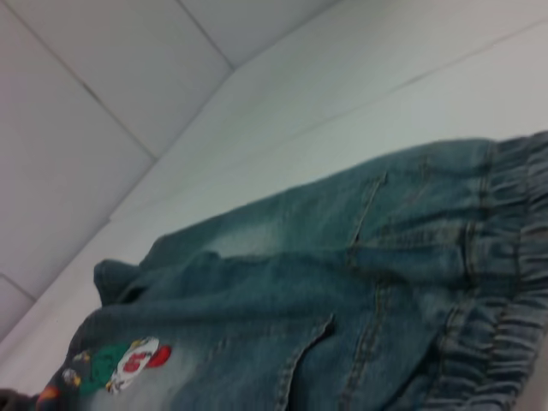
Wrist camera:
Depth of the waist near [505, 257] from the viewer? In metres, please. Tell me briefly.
Looking through the camera, the waist near [505, 257] is about 0.268 metres away.

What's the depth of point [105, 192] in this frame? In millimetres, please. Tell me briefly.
In this image, the depth of point [105, 192] is roughly 1069 millimetres.

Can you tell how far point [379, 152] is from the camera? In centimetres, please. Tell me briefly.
Along the camera's viewing axis, point [379, 152] is 47.9 centimetres out.

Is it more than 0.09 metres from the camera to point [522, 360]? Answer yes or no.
yes

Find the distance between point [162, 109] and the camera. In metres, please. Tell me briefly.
Looking through the camera, point [162, 109] is about 1.200 metres away.

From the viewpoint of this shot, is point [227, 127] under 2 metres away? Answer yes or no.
yes

